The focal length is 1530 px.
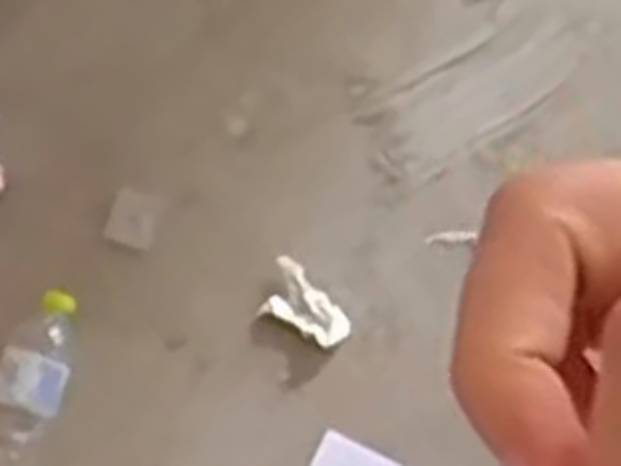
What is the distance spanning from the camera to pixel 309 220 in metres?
1.553

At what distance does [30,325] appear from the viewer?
148.7 cm

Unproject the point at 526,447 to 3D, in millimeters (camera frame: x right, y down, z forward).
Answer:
(30, 30, 215)

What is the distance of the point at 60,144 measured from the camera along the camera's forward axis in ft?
5.165

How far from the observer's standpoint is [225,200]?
1558 mm

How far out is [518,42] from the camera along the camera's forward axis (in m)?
1.733

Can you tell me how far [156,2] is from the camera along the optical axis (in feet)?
5.312

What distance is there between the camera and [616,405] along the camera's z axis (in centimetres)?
20.2

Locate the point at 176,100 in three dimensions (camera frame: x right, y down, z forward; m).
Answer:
(-0.141, -0.138, 1.590)

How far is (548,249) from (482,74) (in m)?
1.440

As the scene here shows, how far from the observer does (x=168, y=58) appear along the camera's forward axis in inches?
63.00

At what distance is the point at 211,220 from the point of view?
1551mm

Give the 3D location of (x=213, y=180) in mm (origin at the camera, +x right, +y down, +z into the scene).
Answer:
(-100, -54, 1566)

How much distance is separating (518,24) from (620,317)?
1.548 metres
